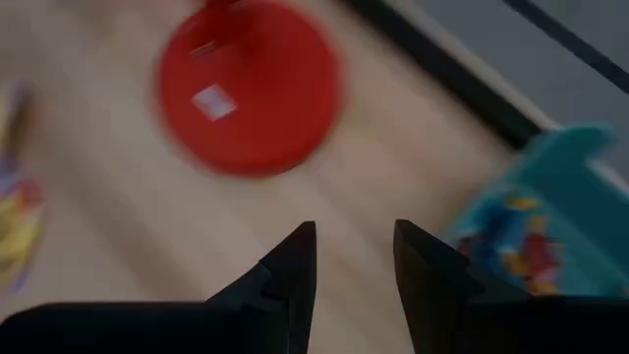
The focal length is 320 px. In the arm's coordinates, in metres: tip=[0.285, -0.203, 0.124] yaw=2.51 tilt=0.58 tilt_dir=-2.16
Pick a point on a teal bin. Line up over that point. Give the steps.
Teal bin: at (584, 202)
Spot straight below the gripper: (336, 242)
Offset right in the image ≈ 0.170 m
Offset up in the image ≈ 0.027 m
Image right, in the arm's axes = (cos(yaw), sin(yaw)) = (cos(2.51), sin(2.51)) = (-0.807, 0.590)
Image up, in the arm's axes = (-sin(yaw), cos(yaw)) = (-0.590, -0.807)
Move = offset right * image right + offset up * image up = 0.170 * (-0.807, 0.590) + 0.027 * (-0.590, -0.807) = (-0.153, 0.079) m
Target = tip + move = (0.285, -0.203) + (-0.153, 0.079) = (0.132, -0.124) m
Length of the move = sqrt((-0.153)^2 + 0.079^2) = 0.172 m
Lined up already (within 0.02 m)? 0.172 >= 0.02, so no
